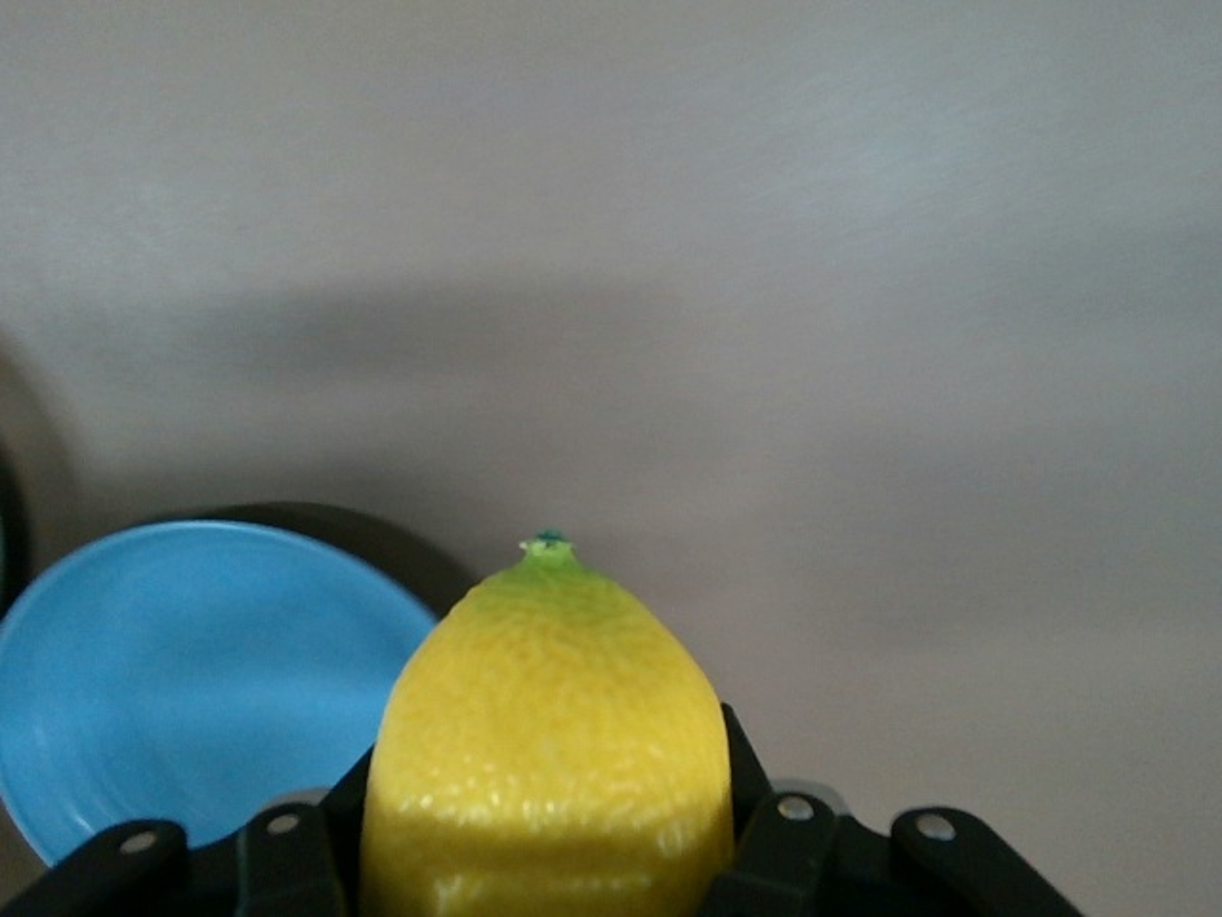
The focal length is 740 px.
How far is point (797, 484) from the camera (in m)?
0.27
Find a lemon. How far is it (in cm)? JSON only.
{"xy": [548, 768], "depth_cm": 10.1}
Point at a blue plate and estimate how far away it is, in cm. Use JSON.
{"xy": [201, 669], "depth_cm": 29.2}
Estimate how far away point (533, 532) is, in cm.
28.2
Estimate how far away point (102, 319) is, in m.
0.26
